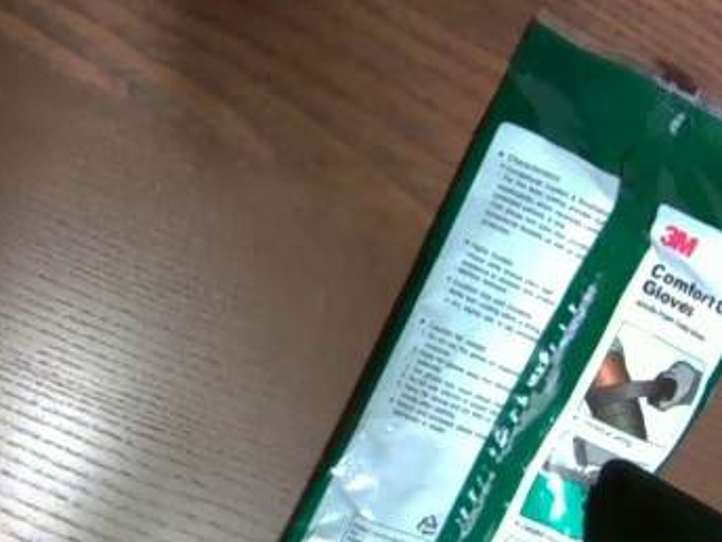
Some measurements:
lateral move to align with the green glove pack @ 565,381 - 11.0 cm to the right.
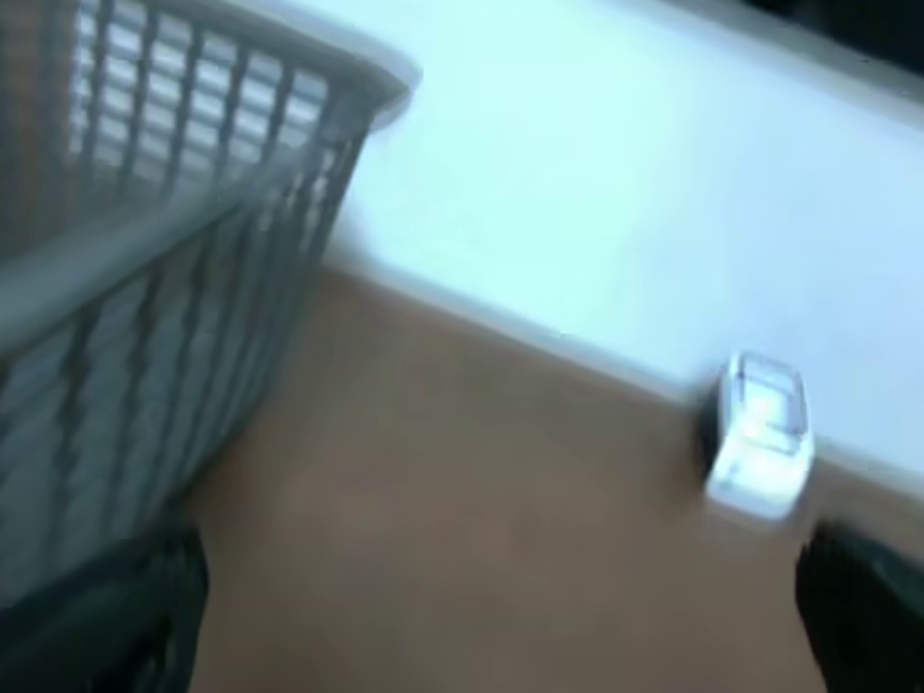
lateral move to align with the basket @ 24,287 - 11.7 cm to the left.
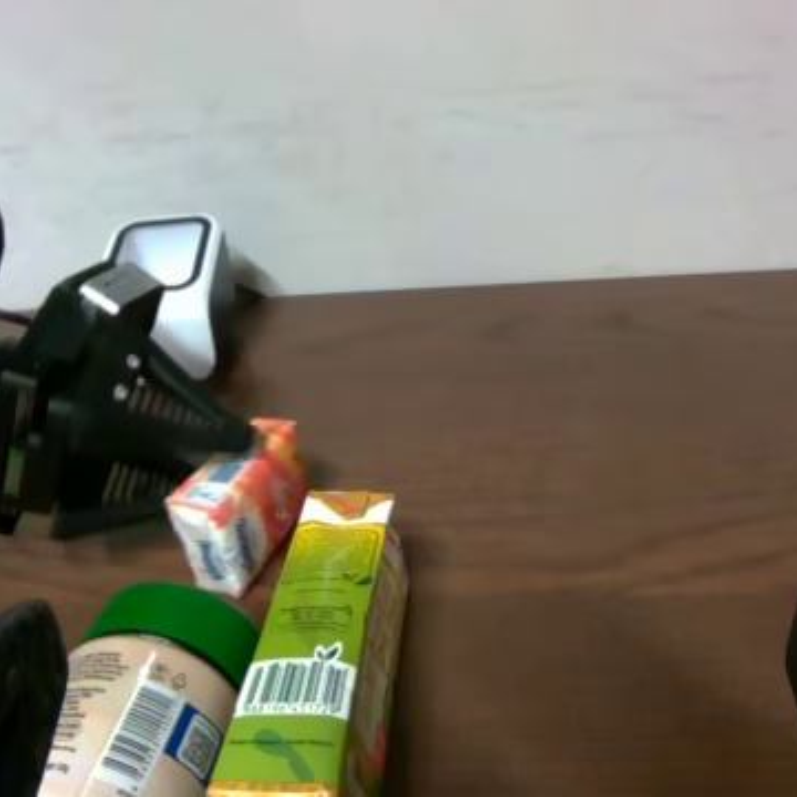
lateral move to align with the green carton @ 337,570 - 2.8 cm to the left.
